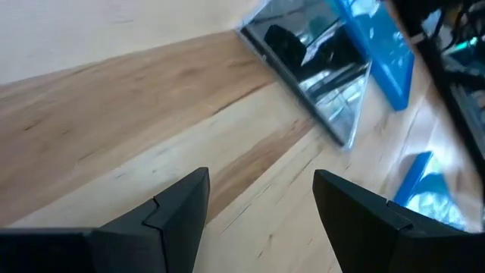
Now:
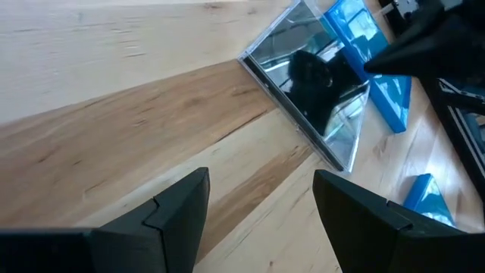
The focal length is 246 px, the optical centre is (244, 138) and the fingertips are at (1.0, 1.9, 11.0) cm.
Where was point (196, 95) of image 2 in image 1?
[191, 65]
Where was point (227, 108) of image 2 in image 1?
[224, 80]
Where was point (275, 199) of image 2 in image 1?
[274, 173]
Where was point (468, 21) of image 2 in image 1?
out of view
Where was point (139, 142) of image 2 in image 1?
[133, 111]
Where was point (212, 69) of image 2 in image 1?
[208, 39]
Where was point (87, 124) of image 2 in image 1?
[76, 92]
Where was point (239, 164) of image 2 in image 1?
[237, 137]
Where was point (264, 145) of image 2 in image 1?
[263, 119]
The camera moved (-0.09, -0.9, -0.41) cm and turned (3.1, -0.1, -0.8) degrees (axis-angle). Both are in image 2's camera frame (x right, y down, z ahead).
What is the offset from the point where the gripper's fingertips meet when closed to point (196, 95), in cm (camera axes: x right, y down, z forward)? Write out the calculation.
Match in image 1: (191, 65)
Lens distortion: small
Corrected for the turn = (191, 65) rotated by (-3.1, 0.1, 0.8) degrees = (193, 79)
Shift in y = 79 − 95 = -16 px
Pixels from centre = 79 − 138 = -59 px
Depth = (focal length × move down − pixels from centre × move ahead) / shift = (246 × (-0.9) − (-59) × (-0.41)) / (-16) = (-221.4 − 24.19) / (-16) = -245.59 / (-16) = 15.3 cm
Right of the camera = (x − centre x) × depth / focal length = (196 − 244) × 15.3 / 246 = -3.0 cm
Down from the camera = (y − centre y) × depth / focal length = (95 − 138) × 15.3 / 246 = -2.7 cm
Offset = (right, down, depth) − fingertips = (-3.0, -2.7, 15.3) − (1.0, 1.9, 11.0) = (-4.0, -4.6, 4.3) cm
Is that point where the fingertips would close? no
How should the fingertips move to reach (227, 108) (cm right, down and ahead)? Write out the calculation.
Match in image 1: (224, 80)
Lens distortion: small
Corrected for the turn = (224, 80) rotated by (-3.1, 0.1, 0.8) degrees = (225, 94)
Shift in y = 94 − 108 = -14 px
Pixels from centre = 94 − 138 = -44 px
Depth = (focal length × move down − pixels from centre × move ahead) / shift = (246 × (-0.9) − (-44) × (-0.41)) / (-14) = (-221.4 − 18.04) / (-14) = -239.44 / (-14) = 17.1 cm
Right of the camera = (x − centre x) × depth / focal length = (227 − 244) × 17.1 / 246 = -1.2 cm
Down from the camera = (y − centre y) × depth / focal length = (108 − 138) × 17.1 / 246 = -2.1 cm
Offset = (right, down, depth) − fingertips = (-1.2, -2.1, 17.1) − (1.0, 1.9, 11.0) = (-2.2, -4.0, 6.1) cm
Is that point where the fingertips would close? no
